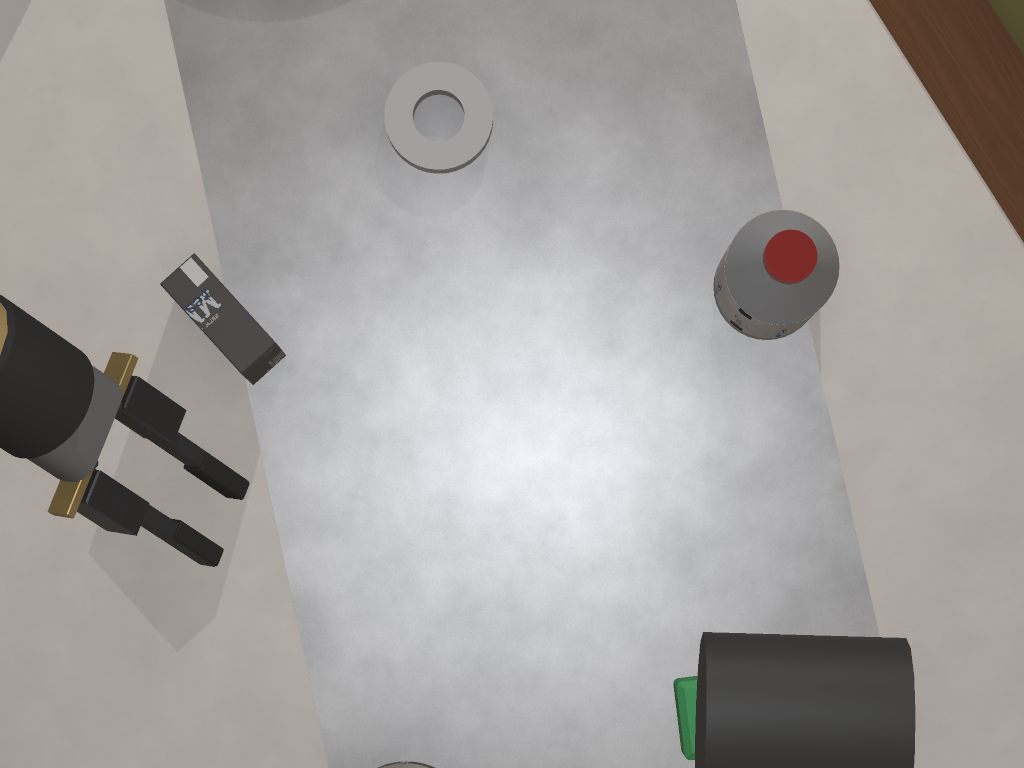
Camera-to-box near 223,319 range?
~6.6 feet

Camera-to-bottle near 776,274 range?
~6.3 feet

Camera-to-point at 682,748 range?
~6.1 feet

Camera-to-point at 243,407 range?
~6.9 feet

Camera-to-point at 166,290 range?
~6.6 feet

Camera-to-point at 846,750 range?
~5.4 feet

